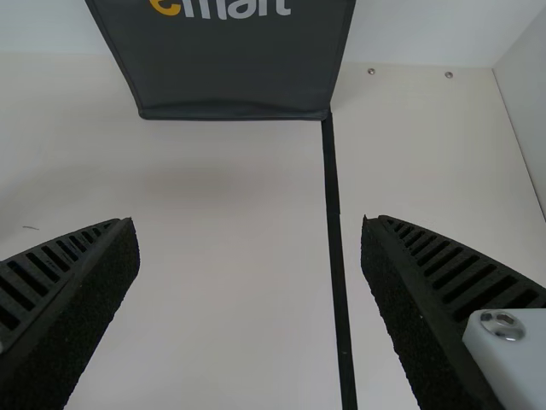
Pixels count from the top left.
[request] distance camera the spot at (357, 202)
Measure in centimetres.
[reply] roughly 47.8 cm
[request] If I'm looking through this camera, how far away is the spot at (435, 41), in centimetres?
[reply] roughly 55.4 cm
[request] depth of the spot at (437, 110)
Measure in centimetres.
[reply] roughly 55.6 cm
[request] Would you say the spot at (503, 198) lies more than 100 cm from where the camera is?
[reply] no
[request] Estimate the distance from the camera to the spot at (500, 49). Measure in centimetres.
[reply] roughly 56.5 cm
